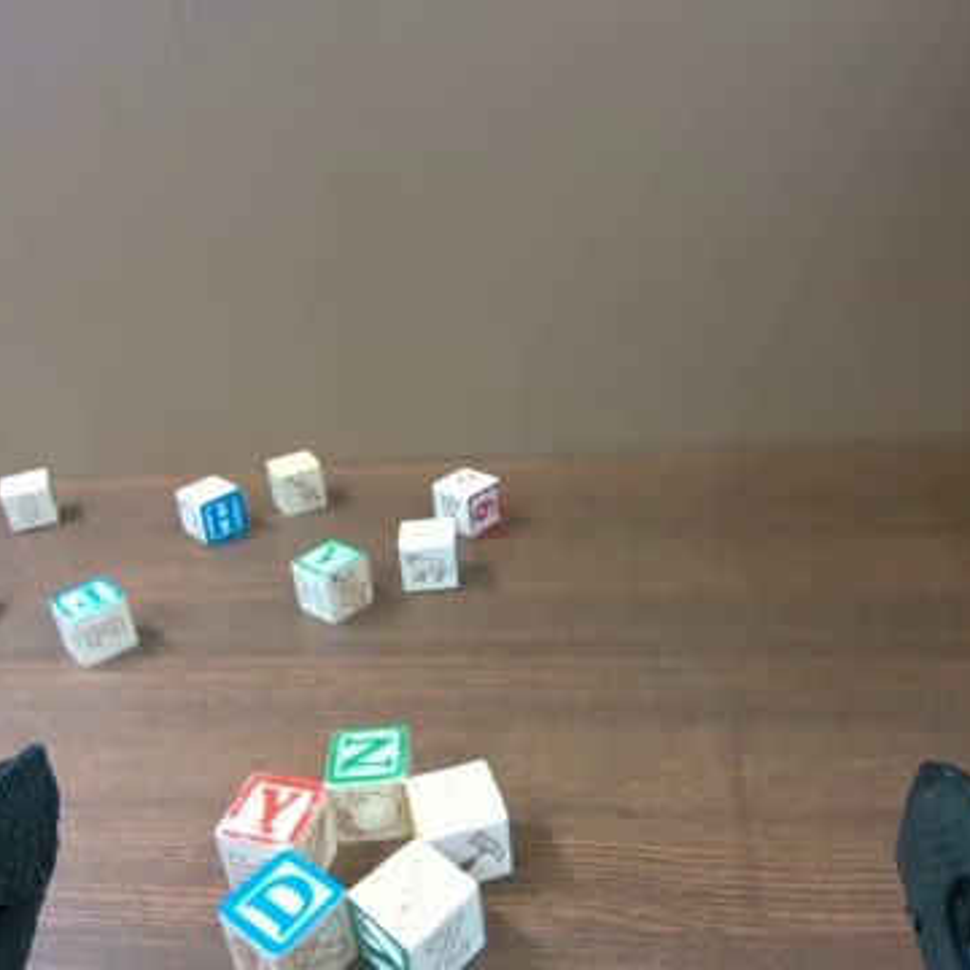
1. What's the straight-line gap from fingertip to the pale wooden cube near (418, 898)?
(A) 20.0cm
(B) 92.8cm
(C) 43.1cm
(A)
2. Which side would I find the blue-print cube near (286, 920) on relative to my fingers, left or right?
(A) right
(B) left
(B)
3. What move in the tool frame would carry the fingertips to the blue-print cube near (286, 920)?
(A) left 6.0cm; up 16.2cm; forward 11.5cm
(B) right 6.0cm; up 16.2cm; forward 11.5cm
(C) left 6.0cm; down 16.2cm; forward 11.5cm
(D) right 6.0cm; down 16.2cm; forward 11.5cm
(C)
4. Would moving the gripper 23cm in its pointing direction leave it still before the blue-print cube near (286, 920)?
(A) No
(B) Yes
(A)
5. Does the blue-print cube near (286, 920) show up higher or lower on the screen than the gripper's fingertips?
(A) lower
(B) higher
(A)
